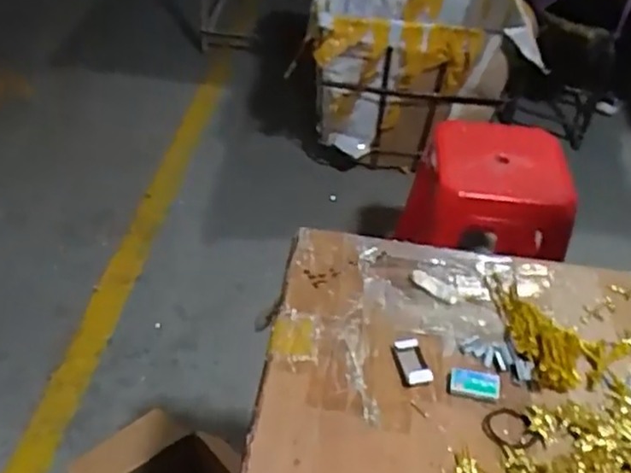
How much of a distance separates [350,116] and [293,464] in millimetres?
1578

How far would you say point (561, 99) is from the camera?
2.646 metres

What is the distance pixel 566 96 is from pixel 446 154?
4.582ft

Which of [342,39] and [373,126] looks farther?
[373,126]

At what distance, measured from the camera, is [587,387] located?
774mm

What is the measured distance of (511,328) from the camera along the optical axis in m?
0.823

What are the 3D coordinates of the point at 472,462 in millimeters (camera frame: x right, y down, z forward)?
(160, 230, 702)

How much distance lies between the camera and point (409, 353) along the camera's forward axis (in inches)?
31.37

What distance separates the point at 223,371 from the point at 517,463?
107.2 centimetres

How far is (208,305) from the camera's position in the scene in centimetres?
206.9

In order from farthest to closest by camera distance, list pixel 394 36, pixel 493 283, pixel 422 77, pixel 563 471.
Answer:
pixel 422 77, pixel 394 36, pixel 493 283, pixel 563 471

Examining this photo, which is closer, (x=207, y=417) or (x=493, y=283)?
(x=493, y=283)

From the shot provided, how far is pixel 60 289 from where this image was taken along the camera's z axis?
183.4 centimetres

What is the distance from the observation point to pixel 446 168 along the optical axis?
4.919ft

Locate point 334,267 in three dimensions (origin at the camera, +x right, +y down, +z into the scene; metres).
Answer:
(0.025, 0.041, 0.913)

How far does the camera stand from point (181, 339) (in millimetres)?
1752

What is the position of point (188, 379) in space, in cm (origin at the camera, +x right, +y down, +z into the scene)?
(-30.8, 34.6, 166.8)

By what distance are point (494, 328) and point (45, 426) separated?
1.192 m

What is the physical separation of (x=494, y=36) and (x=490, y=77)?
0.604 feet

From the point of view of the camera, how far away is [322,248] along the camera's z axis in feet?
3.032

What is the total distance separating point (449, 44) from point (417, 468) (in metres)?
1.452

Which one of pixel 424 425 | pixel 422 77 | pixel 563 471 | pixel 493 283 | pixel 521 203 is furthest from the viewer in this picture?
pixel 422 77

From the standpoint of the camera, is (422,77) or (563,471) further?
(422,77)
